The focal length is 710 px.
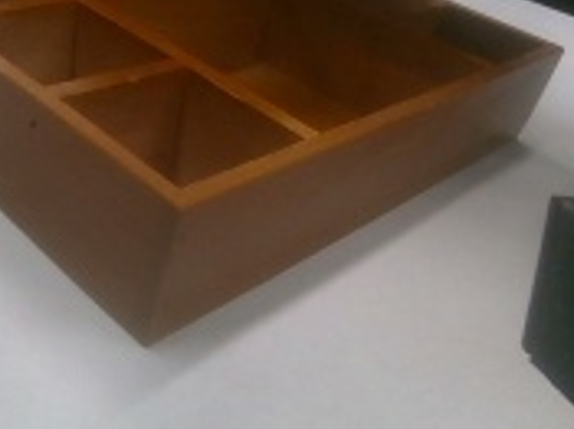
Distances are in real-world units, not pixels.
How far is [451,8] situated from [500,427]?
0.226 meters

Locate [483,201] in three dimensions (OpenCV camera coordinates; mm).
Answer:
(80, -6, 327)

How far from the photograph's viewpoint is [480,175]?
347 mm

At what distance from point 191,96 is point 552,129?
23.7 cm

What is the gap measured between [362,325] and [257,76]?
0.172m

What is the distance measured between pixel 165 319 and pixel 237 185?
0.146ft

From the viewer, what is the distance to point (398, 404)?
0.703ft

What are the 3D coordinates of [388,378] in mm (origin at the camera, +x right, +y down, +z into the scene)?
(28, 48, 222)

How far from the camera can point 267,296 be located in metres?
0.235

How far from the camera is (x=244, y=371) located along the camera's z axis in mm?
206

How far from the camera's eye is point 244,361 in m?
0.209

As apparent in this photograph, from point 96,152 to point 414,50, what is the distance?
0.629ft

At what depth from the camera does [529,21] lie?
0.568m

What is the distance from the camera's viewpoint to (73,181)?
0.199m

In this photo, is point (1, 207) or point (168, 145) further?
point (168, 145)

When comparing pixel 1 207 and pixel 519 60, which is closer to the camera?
pixel 1 207

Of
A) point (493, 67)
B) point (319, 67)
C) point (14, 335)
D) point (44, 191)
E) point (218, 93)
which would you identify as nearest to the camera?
point (14, 335)

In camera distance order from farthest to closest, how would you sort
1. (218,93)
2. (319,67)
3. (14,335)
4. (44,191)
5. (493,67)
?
(319,67) > (493,67) > (218,93) > (44,191) > (14,335)

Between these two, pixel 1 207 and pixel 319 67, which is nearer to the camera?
pixel 1 207

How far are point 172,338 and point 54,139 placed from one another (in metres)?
0.068

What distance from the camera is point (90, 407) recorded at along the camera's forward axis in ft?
0.586

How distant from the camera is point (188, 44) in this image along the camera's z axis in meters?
0.332

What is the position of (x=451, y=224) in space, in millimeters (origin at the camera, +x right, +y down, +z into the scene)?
(63, 3, 304)
